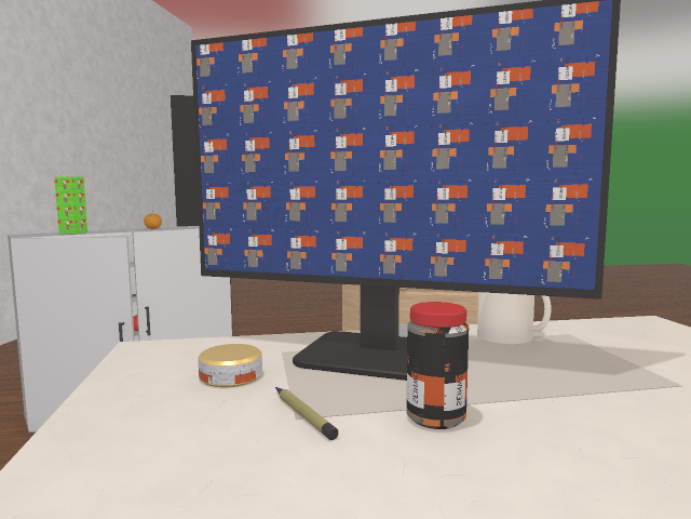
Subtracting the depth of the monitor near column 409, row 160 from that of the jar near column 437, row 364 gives -19.5cm.
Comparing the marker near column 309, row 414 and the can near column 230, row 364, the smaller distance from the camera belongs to the marker.
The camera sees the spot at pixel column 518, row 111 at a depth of 67.6cm.
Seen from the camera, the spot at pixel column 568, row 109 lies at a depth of 65.6cm.
